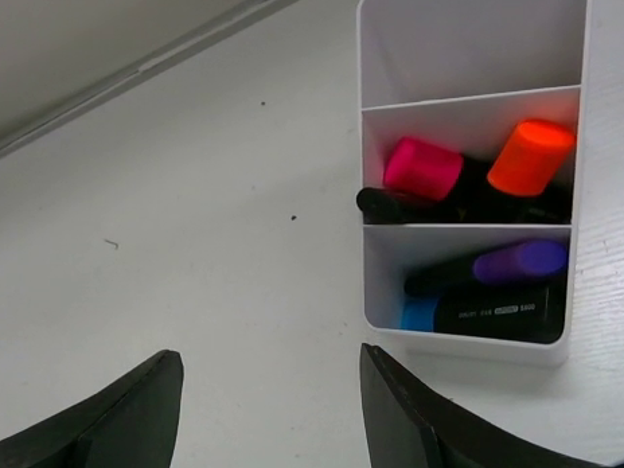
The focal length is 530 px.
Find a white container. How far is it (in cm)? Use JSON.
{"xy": [475, 344], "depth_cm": 25.3}
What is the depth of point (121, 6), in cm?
49.2
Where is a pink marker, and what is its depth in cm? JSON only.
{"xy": [421, 168], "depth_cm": 26.5}
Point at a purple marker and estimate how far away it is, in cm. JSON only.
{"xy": [515, 261], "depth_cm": 22.6}
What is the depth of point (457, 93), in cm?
28.9
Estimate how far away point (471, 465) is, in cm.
6.7
